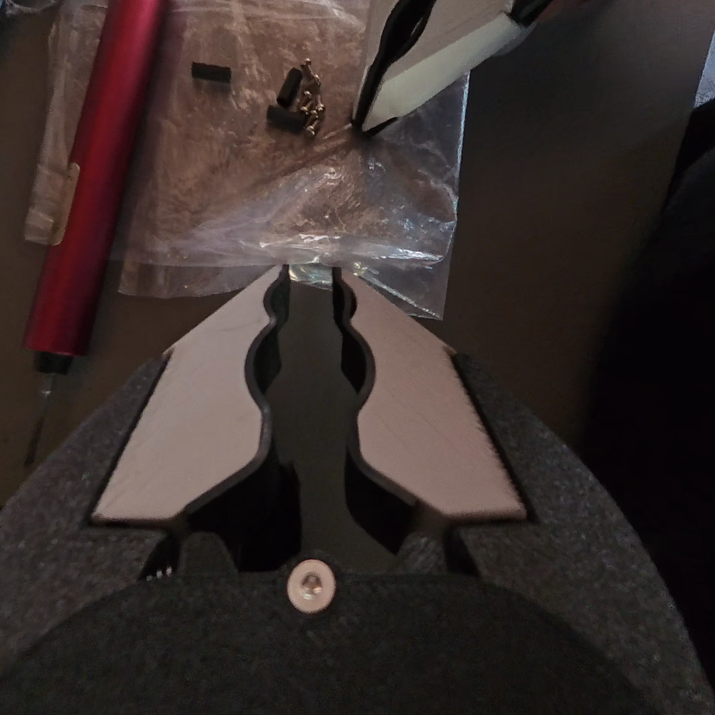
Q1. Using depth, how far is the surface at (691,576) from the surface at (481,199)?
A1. roughly 148 millimeters

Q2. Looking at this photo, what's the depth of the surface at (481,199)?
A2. Estimated at 178 millimeters.

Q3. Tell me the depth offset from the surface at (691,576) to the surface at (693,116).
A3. 47 millimeters behind.

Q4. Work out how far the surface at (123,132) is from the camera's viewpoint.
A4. About 142 millimeters from the camera.

